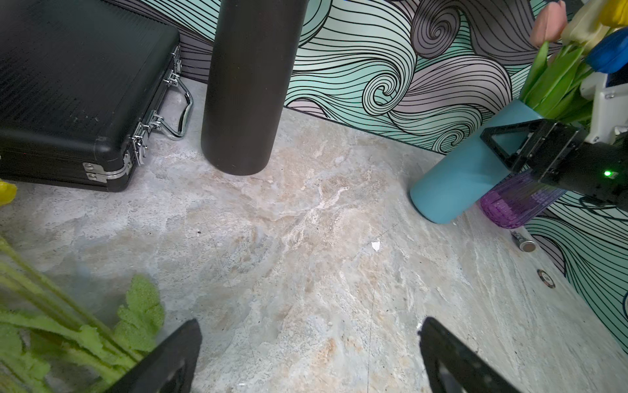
Question: Find the gripper displacement, left-right and up-down in the camera view, that aligns it with the black vase seen at (258, 29).
Answer: left 48 mm; up 129 mm

Question: If the end effector travels 520 mm straight along where it's pointed, does it stop short of the light blue vase seen at (469, 171)? Answer yes or no.
Answer: no

Question: Should the hand be moved left or right to match up with the light blue vase seen at (469, 171)?
Answer: right

Question: How far from the camera would you say the black vase seen at (258, 29) is?
Answer: 204 mm

